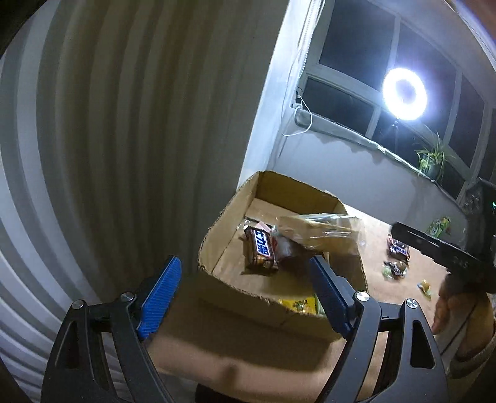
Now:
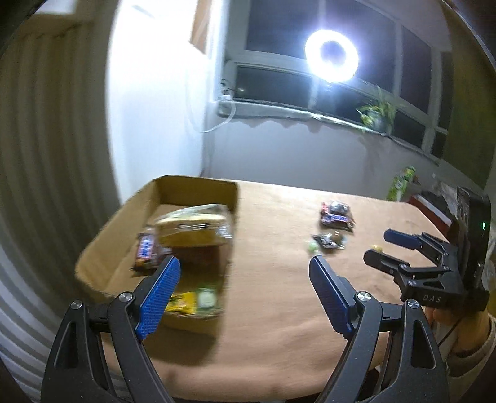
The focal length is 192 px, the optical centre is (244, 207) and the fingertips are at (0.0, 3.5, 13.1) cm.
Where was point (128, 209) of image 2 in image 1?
[239, 197]
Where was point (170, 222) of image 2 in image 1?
[320, 225]
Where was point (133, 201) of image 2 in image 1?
[243, 189]
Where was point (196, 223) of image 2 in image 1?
[341, 232]
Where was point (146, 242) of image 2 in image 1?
[260, 238]
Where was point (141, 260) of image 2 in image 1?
[262, 258]
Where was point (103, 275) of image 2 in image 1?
[209, 265]
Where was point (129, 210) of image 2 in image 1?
[239, 199]
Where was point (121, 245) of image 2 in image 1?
[228, 235]
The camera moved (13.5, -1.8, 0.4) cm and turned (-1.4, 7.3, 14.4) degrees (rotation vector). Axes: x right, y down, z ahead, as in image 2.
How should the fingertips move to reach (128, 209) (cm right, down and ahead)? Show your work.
Match in image 1: (239, 197)
Lens distortion: too large to triangulate
Estimated depth ≈ 25.4 cm
Right of the camera ≈ -17.7 cm
Down from the camera ≈ 0.4 cm
Offset = (right, down, depth) - fingertips = (-17.7, 0.4, 25.4) - (0.0, 3.5, 13.1) = (-17.7, -3.1, 12.3) cm
Between the fingers? no
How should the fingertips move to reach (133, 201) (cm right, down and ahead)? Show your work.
Match in image 1: (243, 189)
Lens distortion: too large to triangulate
Estimated depth ≈ 26.8 cm
Right of the camera ≈ -17.7 cm
Down from the camera ≈ -1.0 cm
Offset = (right, down, depth) - fingertips = (-17.7, -1.0, 26.8) - (0.0, 3.5, 13.1) = (-17.7, -4.5, 13.7) cm
Between the fingers? no
